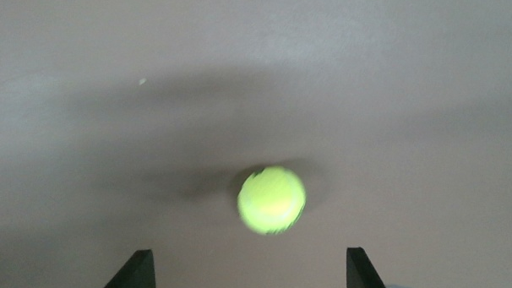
If the jaws kept going straight ahead, would they pass within 1 cm of the tennis ball seen at (273, 193)?
[A] No
[B] Yes
[A]
Ignoring left-right and up-down, how far ahead of the fingers along the gripper's axis is the tennis ball seen at (273, 193)?
[A] 7.7 cm
[B] 15.5 cm
[B]
